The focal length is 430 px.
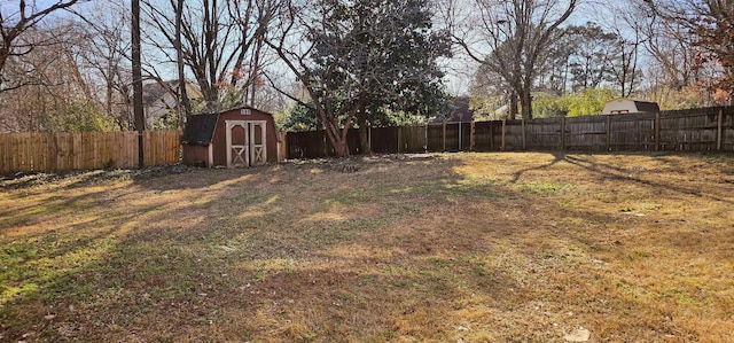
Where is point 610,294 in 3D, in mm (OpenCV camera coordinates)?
(2022, 1018, 3549)

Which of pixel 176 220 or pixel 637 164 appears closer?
pixel 176 220

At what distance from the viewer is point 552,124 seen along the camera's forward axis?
16.4 m

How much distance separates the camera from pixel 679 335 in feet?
9.41

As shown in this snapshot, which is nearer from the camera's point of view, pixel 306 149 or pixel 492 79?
pixel 306 149

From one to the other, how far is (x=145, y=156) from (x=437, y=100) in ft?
37.3

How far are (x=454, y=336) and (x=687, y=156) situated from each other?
11856 millimetres

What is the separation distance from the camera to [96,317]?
3.13 metres

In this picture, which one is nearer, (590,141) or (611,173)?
(611,173)

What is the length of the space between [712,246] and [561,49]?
102ft

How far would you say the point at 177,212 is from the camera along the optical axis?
701cm

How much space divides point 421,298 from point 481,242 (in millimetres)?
1764

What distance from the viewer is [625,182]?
27.8 feet

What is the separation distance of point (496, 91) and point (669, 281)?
24.2 meters

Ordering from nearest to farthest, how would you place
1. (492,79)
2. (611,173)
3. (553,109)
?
(611,173), (492,79), (553,109)

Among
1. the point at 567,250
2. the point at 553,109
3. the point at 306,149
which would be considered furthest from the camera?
the point at 553,109

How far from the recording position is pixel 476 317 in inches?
126

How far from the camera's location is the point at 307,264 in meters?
4.34

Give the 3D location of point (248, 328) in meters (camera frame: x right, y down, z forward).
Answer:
(-0.84, 1.12, 3.04)

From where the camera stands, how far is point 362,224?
5.97m

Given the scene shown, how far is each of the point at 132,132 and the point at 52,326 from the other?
529 inches

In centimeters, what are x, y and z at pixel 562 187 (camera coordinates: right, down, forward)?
(381, 31, 833)

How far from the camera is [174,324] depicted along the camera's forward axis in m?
3.08
